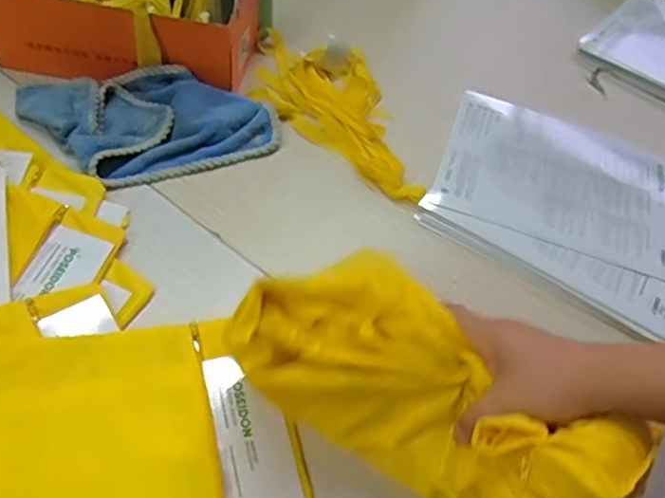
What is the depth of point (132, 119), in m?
0.675
